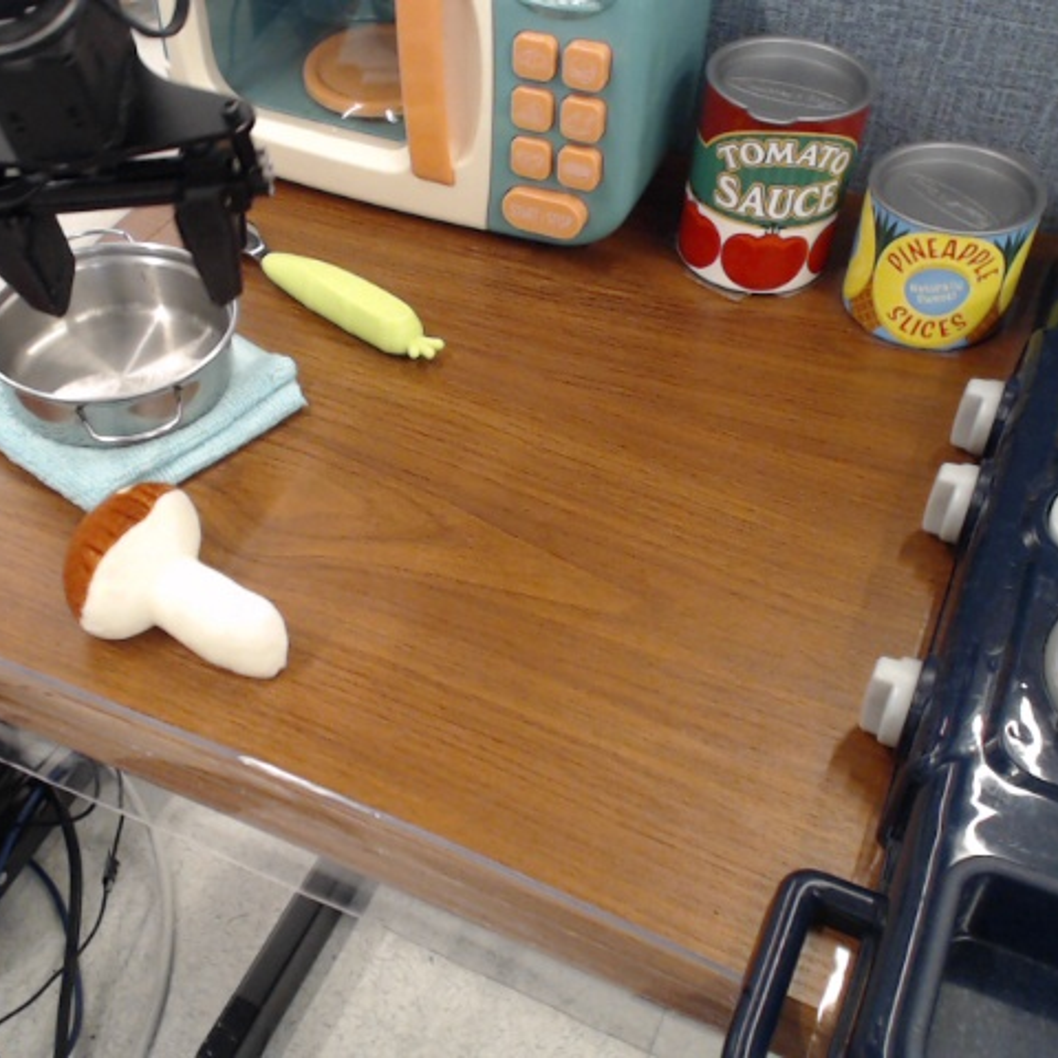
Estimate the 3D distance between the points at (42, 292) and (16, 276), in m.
0.01
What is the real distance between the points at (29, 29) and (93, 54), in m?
0.03
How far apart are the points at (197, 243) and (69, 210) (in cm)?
3.9
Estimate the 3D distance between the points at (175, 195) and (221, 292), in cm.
4.0
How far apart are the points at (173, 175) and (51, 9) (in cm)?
6.6
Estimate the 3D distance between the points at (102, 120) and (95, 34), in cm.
2.2
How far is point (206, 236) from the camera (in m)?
0.39
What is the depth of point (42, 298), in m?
0.41
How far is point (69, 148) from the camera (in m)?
0.36
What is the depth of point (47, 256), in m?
0.41
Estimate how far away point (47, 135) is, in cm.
35.6
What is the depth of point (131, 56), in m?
0.38
